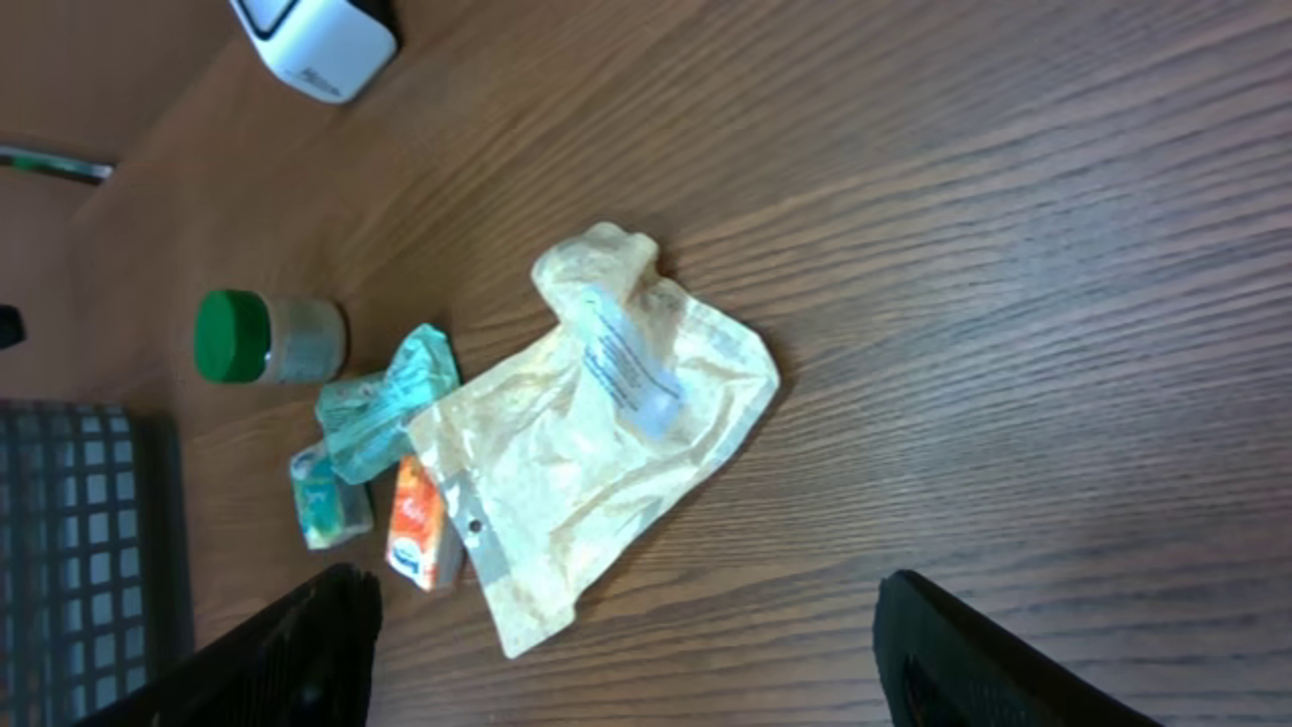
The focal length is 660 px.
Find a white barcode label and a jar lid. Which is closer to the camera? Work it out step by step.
White barcode label: at (642, 386), depth ~ 30.7 cm
Jar lid: at (231, 332), depth ~ 43.5 cm
Depths: 30.7 < 43.5
Closer: white barcode label
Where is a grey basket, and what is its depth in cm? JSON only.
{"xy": [95, 606], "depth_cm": 58.7}
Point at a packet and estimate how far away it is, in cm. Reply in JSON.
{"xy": [572, 443], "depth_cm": 32.7}
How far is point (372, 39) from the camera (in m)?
0.461
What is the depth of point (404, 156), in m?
0.469
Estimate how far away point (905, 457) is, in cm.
26.9
